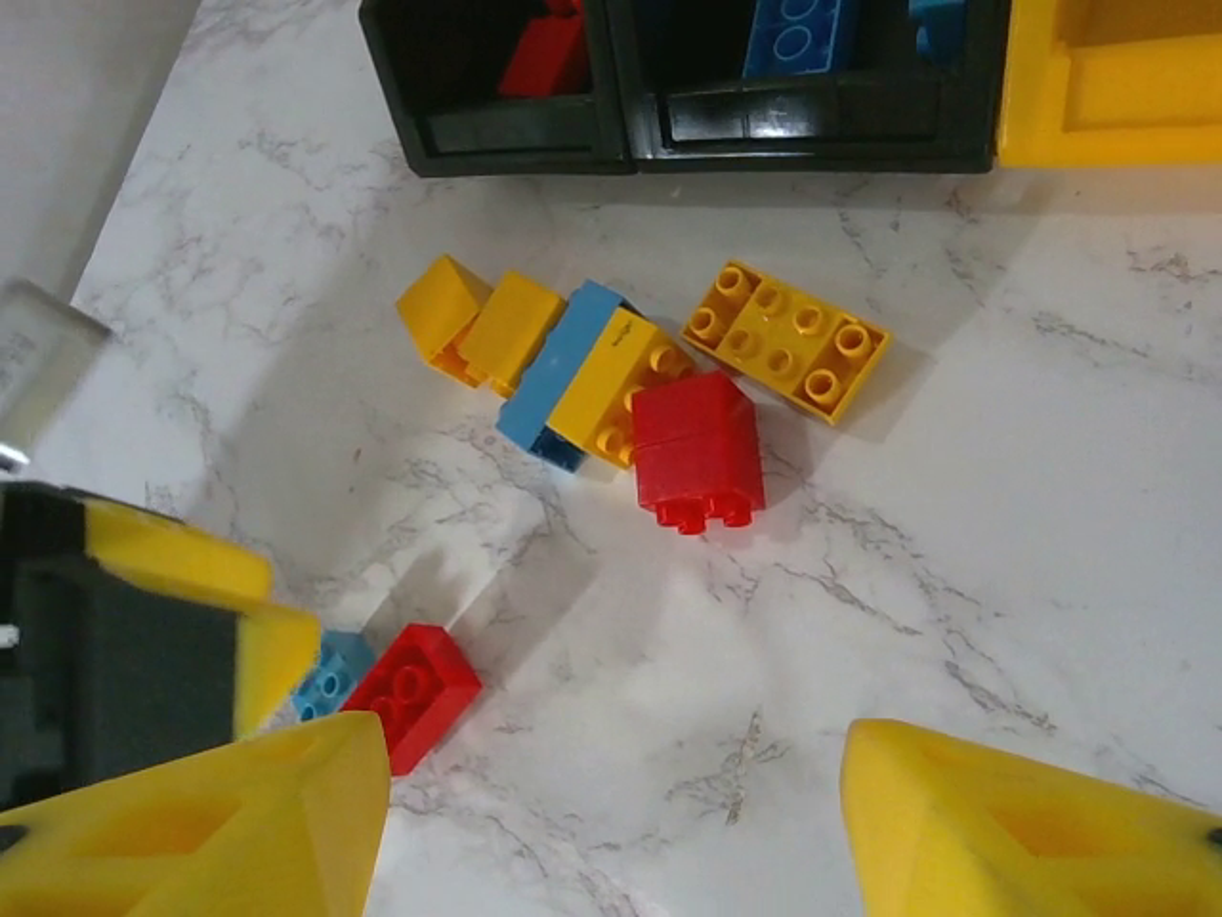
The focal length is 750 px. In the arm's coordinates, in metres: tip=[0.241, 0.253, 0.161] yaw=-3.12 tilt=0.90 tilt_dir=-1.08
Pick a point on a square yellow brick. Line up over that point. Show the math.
Square yellow brick: pixel (520, 314)
Spot straight below the gripper: (870, 742)
Error right in the image ≈ -0.104 m
Error up in the image ≈ 0.148 m
Image right, in the arm's axes = (cos(yaw), sin(yaw)) = (cos(-3.12), sin(-3.12)) = (-1.000, -0.022)
Image up, in the arm's axes = (-sin(yaw), cos(yaw)) = (0.022, -1.000)
Move = error right × image right + error up × image up = -0.104 × (-1.000, -0.022) + 0.148 × (0.022, -1.000) = (0.107, -0.146) m
Goal = tip + move = (0.241, 0.253) + (0.107, -0.146) = (0.348, 0.107) m
Distance to move = √(0.107² + (-0.146)²) = 0.181 m
Lined up before moving (within 0.02 m)? 0.181 ≥ 0.02, so no
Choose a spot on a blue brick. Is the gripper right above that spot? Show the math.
Blue brick: pixel (799, 37)
Spot straight below the gripper: (870, 742)
Error right in the image ≈ 0.007 m, ignoring height (the point only appears left of the landing spot because of the viewpoint)
Error up in the image ≈ 0.229 m
Image right, in the arm's axes = (cos(yaw), sin(yaw)) = (cos(-3.12), sin(-3.12)) = (-1.000, -0.022)
Image up, in the arm's axes = (-sin(yaw), cos(yaw)) = (0.022, -1.000)
Move = error right × image right + error up × image up = 0.007 × (-1.000, -0.022) + 0.229 × (0.022, -1.000) = (-0.002, -0.229) m
Goal = tip + move = (0.241, 0.253) + (-0.002, -0.229) = (0.239, 0.024) m
Distance to move = √((-0.002)² + (-0.229)²) = 0.229 m
Lined up (within 0.02 m)? 0.229 ≥ 0.02, so no
